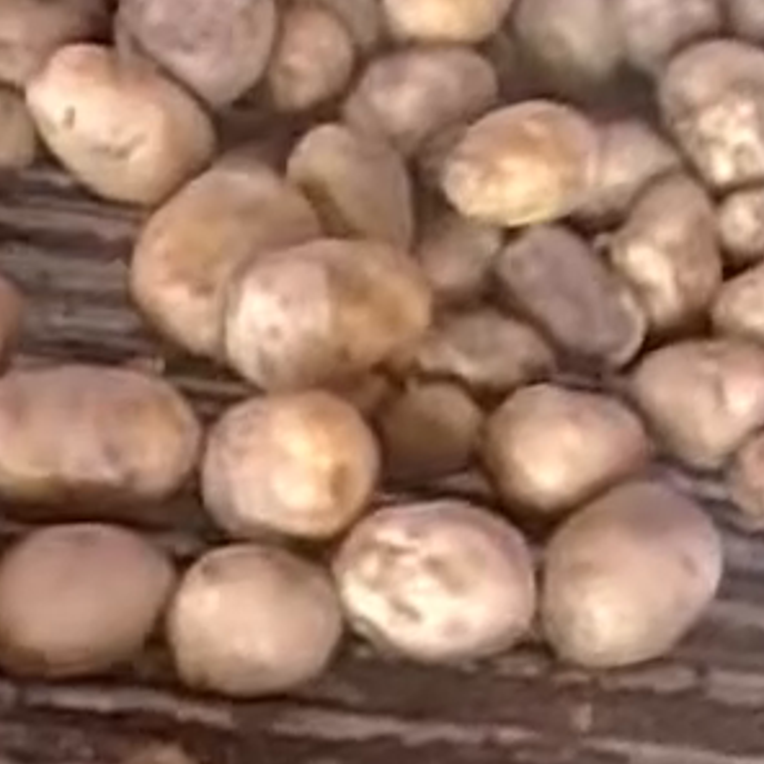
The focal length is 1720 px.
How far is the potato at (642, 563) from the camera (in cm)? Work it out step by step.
Edges: (633, 480), (633, 665)
True span ≈ 6.4 cm
Span in pixels = 665 − 480 = 185 px
Depth = focal length × true span / span in pixels = 1720 × 6.4 / 185 = 59.5 cm
